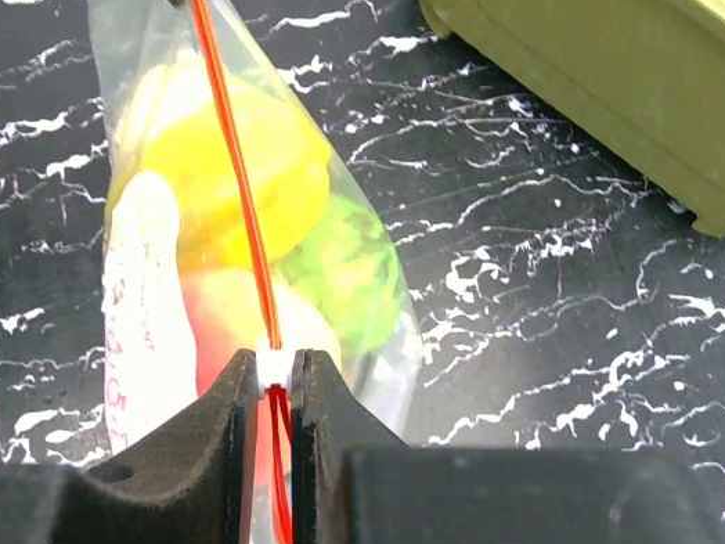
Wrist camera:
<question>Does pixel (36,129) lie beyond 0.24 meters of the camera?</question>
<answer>yes</answer>
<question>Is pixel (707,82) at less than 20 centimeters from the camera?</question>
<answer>no</answer>
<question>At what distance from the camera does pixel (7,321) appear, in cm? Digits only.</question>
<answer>36.4</answer>
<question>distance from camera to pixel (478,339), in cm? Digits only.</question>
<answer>42.1</answer>
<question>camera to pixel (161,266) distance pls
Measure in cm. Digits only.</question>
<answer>17.2</answer>
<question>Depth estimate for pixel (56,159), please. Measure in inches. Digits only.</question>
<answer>15.6</answer>
